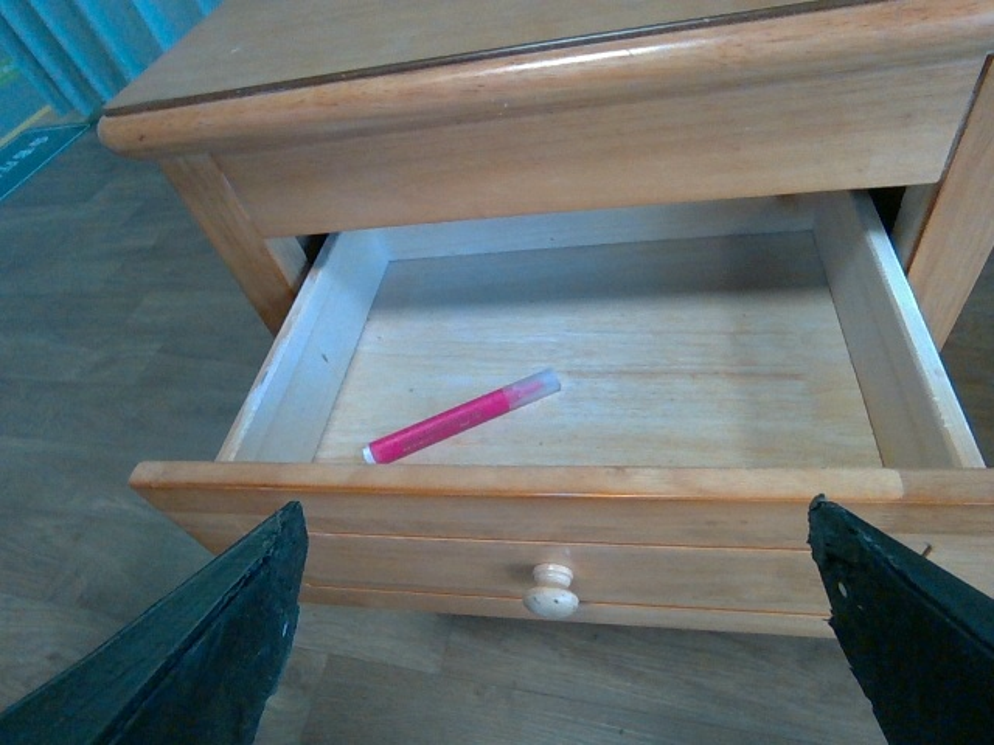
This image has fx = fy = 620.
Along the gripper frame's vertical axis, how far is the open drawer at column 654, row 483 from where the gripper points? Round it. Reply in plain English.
The TCP, moving up or down in the end effector's frame to center on the open drawer at column 654, row 483, needs to go 8 centimetres down.

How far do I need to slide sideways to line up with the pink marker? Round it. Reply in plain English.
The side offset from the fingertips to the pink marker works out to 3 centimetres left.

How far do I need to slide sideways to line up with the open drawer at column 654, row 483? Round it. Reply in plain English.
The side offset from the fingertips to the open drawer works out to 5 centimetres right.

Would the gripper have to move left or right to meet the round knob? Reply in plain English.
In this image, the round knob sits on the gripper's right.

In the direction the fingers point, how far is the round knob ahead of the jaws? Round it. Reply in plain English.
Looking down the gripper's axis, the fingertips are behind the round knob by 12 centimetres.

